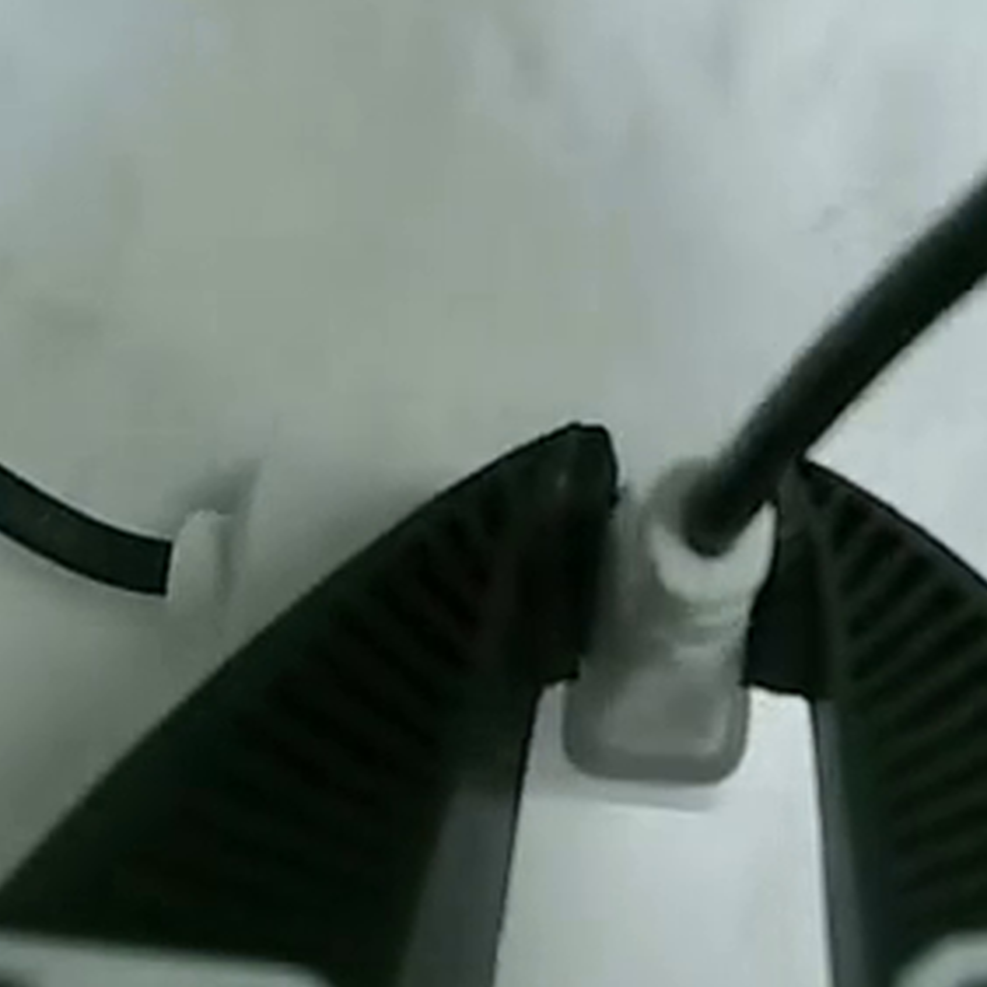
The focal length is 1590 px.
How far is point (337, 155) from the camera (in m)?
0.155
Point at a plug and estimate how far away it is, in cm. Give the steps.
Location: (652, 677)
Edges: (600, 614), (746, 636)
Span in pixels = √((746 − 600)² + (636 − 614)²) = 148 px
Real span ≈ 1.2 cm
Depth = focal length × real span ÷ span in pixels = 1590 × 1.2 ÷ 148 = 12.9 cm
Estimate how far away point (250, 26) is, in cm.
15.7
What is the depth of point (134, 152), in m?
0.159
